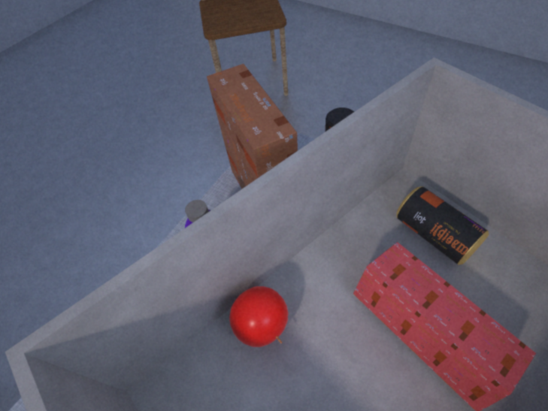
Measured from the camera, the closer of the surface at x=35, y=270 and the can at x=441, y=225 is the can at x=441, y=225.
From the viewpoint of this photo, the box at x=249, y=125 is 46.2cm away.
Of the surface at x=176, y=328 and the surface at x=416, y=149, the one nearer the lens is the surface at x=176, y=328.
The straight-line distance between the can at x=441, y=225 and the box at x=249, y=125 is 31.5cm.
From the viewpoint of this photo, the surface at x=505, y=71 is 221.0cm away.
